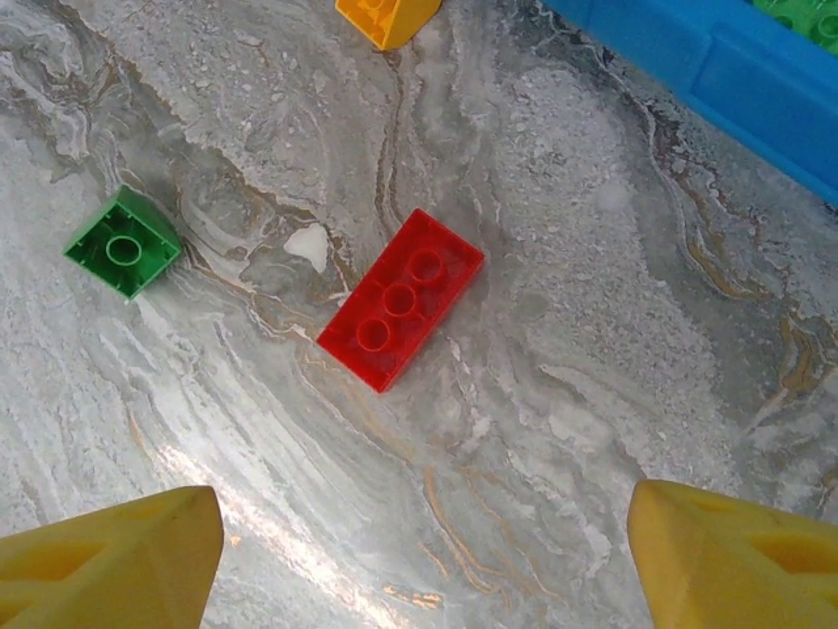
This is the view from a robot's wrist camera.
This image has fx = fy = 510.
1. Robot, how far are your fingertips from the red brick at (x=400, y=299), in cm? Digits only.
10.7
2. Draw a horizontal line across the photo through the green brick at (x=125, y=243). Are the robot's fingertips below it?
yes
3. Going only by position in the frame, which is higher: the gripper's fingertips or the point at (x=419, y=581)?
the gripper's fingertips
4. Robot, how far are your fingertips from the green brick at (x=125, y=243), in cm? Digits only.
18.9
